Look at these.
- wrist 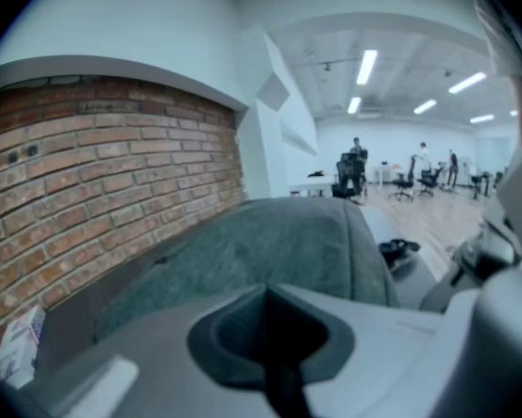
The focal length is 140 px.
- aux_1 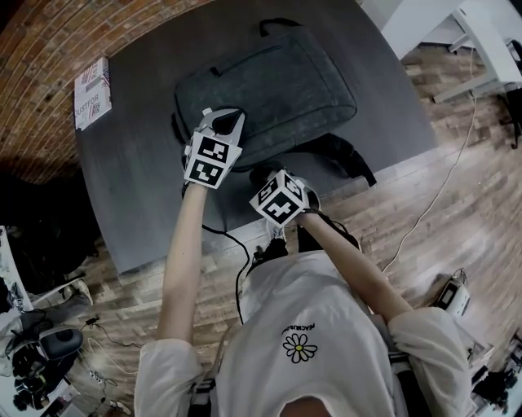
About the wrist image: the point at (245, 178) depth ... 1.034 m
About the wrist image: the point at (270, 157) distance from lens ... 0.983 m
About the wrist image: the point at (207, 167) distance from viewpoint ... 0.730 m
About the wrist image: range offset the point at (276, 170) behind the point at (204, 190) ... 0.368 m
